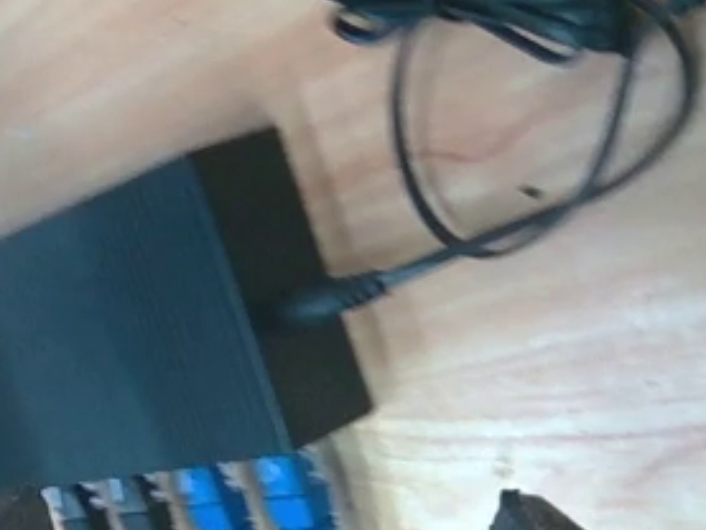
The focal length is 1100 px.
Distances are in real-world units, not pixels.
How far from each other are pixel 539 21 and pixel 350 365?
0.087m

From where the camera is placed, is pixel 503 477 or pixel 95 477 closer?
pixel 503 477

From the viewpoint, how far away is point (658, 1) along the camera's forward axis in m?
0.183

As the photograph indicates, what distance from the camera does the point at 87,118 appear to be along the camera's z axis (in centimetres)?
27.6

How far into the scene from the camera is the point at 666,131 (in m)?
0.187

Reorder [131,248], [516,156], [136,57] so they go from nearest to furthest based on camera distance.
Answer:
[516,156], [131,248], [136,57]

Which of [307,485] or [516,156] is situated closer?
[516,156]

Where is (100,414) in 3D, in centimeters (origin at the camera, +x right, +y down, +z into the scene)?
(-6.1, 3.6, 25.9)

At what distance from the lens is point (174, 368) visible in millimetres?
238

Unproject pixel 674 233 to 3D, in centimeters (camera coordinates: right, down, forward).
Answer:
(5.5, -0.5, 19.1)

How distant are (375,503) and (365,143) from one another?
3.24 inches

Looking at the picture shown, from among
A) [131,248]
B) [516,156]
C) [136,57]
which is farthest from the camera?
[136,57]

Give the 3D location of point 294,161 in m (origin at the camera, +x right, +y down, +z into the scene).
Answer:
(-0.013, -0.022, 0.239)

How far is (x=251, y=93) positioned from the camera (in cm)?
24.2

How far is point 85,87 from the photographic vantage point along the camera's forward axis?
0.274 metres

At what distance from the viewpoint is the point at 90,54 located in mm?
270

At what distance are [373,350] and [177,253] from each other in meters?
0.047

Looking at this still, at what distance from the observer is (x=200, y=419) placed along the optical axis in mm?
237

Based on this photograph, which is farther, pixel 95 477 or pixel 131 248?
pixel 95 477

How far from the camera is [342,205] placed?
9.20 inches

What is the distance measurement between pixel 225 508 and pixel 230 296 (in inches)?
2.47

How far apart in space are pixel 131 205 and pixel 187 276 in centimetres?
2.0

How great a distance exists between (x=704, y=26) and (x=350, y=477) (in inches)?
4.95
